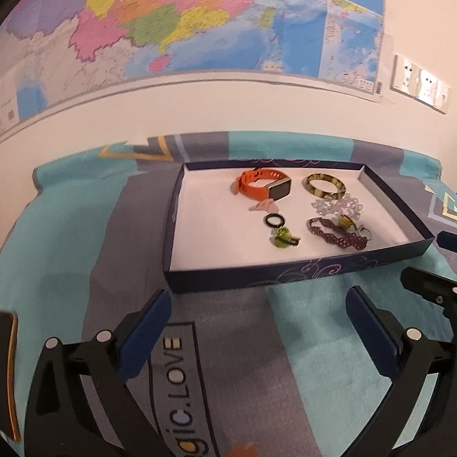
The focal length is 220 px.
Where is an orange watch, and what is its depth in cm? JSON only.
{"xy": [274, 190], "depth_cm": 26.0}
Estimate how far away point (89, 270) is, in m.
0.17
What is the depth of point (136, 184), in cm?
28.2
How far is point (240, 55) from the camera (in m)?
0.27
